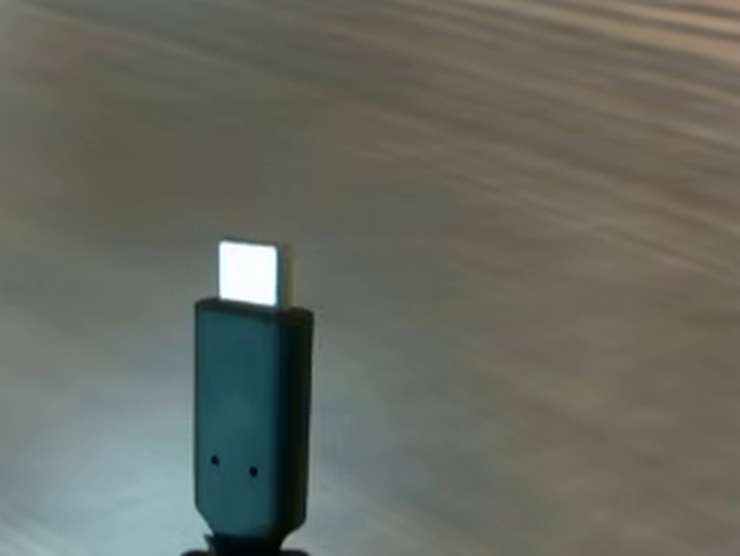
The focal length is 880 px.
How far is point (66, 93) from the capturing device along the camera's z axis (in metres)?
0.162

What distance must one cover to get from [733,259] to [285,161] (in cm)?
6.8

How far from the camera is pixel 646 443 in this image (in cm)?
13.2

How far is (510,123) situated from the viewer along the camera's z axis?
13.4 centimetres

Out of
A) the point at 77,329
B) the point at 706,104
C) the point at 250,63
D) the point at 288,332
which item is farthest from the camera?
the point at 77,329

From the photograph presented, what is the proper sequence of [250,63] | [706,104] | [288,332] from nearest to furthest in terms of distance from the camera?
[288,332] < [706,104] < [250,63]

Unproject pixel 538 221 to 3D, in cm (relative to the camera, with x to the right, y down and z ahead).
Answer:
(2.4, -0.8, 13.4)

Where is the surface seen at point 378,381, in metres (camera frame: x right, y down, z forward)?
(0.001, 0.017, 0.146)

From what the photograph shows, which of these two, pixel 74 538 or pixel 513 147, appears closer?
pixel 513 147

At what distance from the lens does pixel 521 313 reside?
136mm

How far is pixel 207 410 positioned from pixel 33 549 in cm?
11.4

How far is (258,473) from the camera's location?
3.48 inches

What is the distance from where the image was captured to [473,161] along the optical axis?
0.136m

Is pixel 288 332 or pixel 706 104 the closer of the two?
pixel 288 332

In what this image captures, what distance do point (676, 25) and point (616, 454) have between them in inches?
2.38

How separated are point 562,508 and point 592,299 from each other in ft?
0.106

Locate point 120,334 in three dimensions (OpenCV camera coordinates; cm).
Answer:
(-4.8, 1.1, 16.4)

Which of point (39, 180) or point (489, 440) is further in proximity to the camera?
point (39, 180)

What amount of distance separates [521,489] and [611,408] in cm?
1.9

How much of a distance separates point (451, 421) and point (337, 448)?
0.068 ft

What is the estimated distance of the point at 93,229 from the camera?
0.164 meters

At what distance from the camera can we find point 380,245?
14.3cm

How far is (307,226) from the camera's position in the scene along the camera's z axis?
14.7cm
